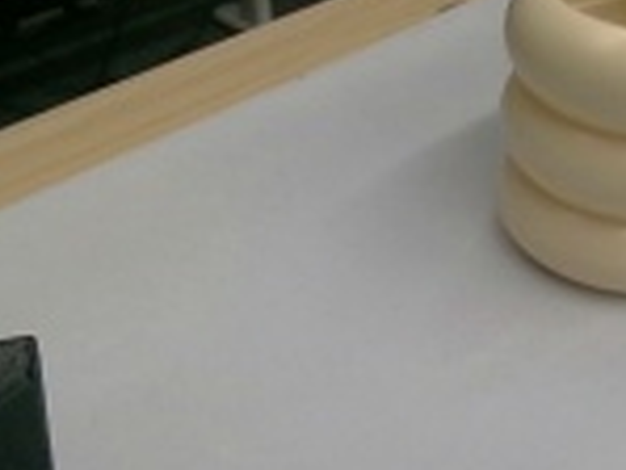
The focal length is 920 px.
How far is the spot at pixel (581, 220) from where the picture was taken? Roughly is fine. 0.31 metres.
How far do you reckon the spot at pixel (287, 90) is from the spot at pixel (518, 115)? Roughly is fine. 0.17 metres.
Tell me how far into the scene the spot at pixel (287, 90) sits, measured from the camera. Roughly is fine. 0.46 metres.
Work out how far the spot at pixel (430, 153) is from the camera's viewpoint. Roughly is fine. 0.41 metres.
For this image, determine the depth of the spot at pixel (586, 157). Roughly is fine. 0.29 metres.
